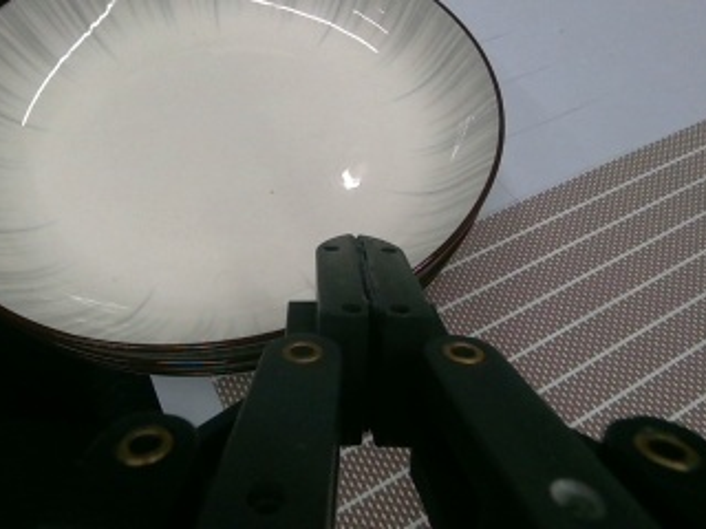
At which pixel can you see a plate, and how far away, in inches? (182, 166), 7.4 in
